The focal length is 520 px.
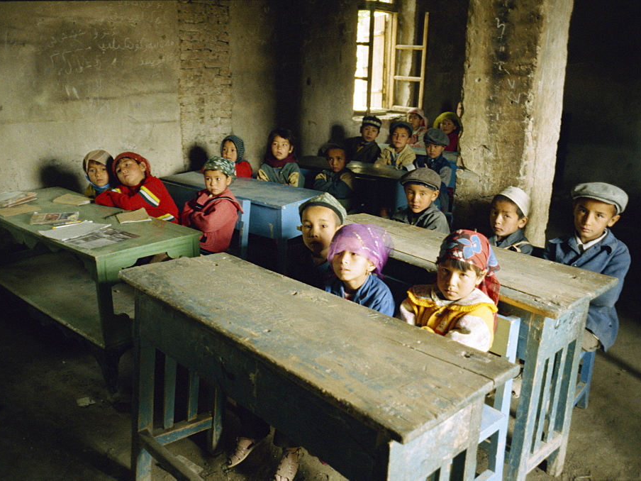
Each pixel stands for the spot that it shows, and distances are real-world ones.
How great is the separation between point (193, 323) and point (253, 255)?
293 centimetres

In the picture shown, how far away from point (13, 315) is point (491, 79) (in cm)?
404

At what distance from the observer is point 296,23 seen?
694 cm

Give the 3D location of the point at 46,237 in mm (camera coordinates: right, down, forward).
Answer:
(-1679, -19, 3188)

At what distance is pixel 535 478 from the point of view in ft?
8.43

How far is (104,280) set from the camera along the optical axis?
2924 millimetres

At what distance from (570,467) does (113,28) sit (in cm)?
533

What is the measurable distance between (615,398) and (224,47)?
5.33 meters

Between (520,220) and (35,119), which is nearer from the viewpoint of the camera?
(520,220)

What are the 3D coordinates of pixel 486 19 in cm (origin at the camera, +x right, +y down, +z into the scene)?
(103, -137, 321)

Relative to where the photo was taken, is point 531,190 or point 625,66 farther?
point 625,66

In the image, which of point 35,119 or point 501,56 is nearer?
point 501,56

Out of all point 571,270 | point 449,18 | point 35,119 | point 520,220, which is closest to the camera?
point 571,270

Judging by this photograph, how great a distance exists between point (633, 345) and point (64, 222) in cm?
419

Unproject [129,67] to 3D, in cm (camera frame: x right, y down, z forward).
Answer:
(-198, -179, 538)

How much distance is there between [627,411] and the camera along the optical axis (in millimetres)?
3095

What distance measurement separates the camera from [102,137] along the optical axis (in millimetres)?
5295

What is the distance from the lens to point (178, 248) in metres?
3.25

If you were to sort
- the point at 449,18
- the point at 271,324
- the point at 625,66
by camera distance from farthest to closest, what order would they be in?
1. the point at 449,18
2. the point at 625,66
3. the point at 271,324

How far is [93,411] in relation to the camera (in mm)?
3034

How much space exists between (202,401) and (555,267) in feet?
7.07

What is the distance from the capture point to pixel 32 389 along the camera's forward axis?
3.24 m

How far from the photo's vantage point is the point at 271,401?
1746 mm
